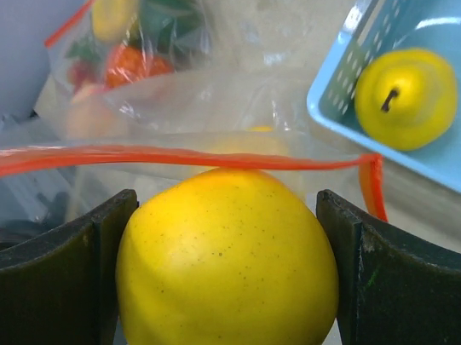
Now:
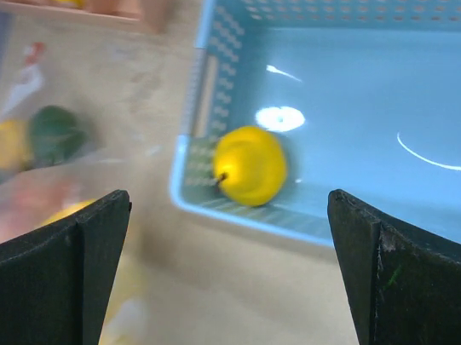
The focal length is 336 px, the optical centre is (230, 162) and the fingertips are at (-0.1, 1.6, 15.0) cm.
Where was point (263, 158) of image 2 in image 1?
[438, 87]
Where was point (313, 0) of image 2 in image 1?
out of view
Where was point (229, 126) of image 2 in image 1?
[386, 45]
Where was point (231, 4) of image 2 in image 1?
out of view
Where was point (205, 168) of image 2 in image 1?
[348, 86]
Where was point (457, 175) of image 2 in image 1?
out of view
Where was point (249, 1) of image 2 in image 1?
out of view
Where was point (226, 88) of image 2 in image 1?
out of view
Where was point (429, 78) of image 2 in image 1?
out of view
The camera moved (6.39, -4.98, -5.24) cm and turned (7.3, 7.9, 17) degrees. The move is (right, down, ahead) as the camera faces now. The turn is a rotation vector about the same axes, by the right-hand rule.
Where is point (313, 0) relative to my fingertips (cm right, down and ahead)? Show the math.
Same point in image 1: out of view, so can't triangulate
Depth by eye ~ 28.8 cm
Right of the camera = (x - centre x) * depth / focal length = (313 - 230) * 28.8 / 336 = 7.1 cm
Down from the camera = (y - centre y) * depth / focal length = (0 - 162) * 28.8 / 336 = -13.9 cm
From the fingertips = (right, down, depth) - fingertips = (7.1, -13.9, 28.8) - (-0.1, 1.6, 15.0) = (7.2, -15.5, 13.8) cm
Between the fingers? no
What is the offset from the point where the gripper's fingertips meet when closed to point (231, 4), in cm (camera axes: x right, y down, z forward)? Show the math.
Same point in image 1: out of view, so can't triangulate
Depth by eye ~ 30.6 cm
Right of the camera = (x - centre x) * depth / focal length = (231 - 230) * 30.6 / 336 = 0.1 cm
Down from the camera = (y - centre y) * depth / focal length = (4 - 162) * 30.6 / 336 = -14.4 cm
From the fingertips = (right, down, depth) - fingertips = (0.1, -14.4, 30.6) - (-0.1, 1.6, 15.0) = (0.2, -16.0, 15.6) cm
Between the fingers? no
